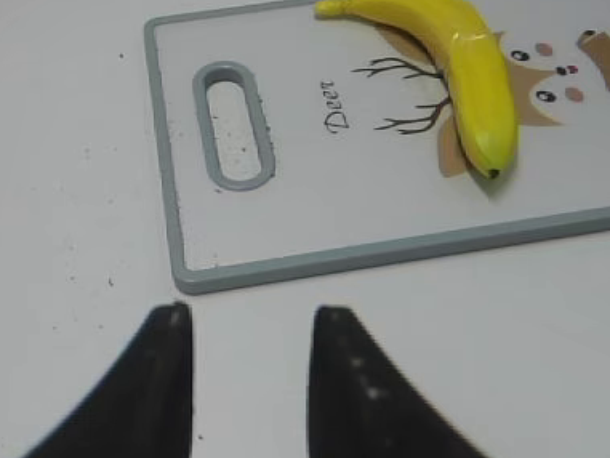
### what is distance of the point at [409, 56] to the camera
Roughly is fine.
52cm

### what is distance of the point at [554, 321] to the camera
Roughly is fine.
41cm

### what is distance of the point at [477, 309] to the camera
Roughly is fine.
41cm

